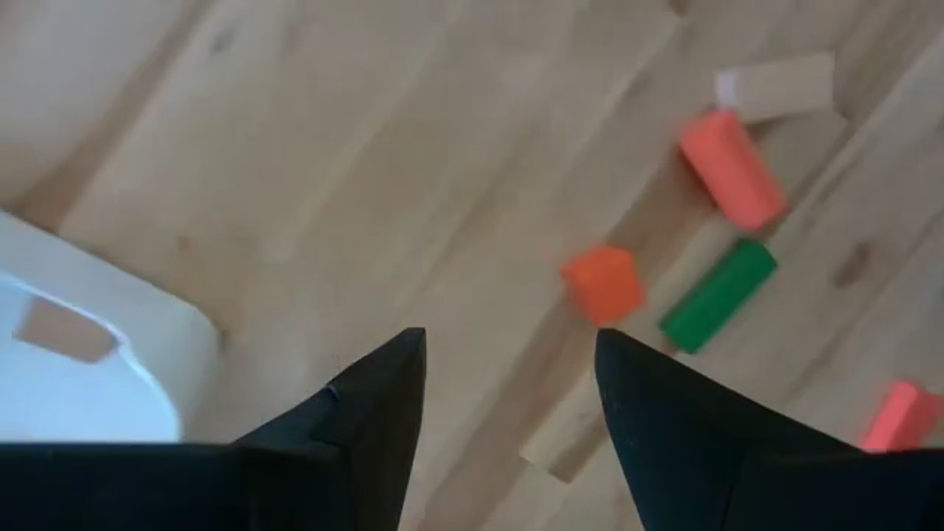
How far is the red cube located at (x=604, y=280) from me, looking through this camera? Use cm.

It's about 24.5 centimetres away.

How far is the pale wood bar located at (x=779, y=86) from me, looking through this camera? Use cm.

It's about 25.4 centimetres away.

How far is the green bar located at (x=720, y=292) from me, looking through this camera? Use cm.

It's about 27.5 centimetres away.

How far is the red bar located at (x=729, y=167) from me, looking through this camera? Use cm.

It's about 24.9 centimetres away.

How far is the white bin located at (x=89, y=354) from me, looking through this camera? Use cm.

It's about 21.0 centimetres away.

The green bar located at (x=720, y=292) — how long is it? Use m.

0.077 metres.

